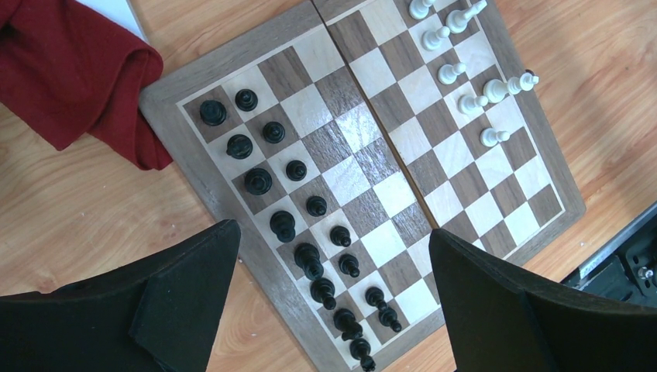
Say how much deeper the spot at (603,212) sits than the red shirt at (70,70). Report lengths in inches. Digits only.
5.9

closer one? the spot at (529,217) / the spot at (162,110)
spot at (162,110)

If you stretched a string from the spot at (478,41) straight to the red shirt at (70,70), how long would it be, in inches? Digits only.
11.9

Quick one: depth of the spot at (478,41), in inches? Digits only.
11.0

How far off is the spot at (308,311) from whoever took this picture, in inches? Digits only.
10.5

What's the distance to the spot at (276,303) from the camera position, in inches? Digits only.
10.2

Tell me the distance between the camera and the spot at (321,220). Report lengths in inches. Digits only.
10.3

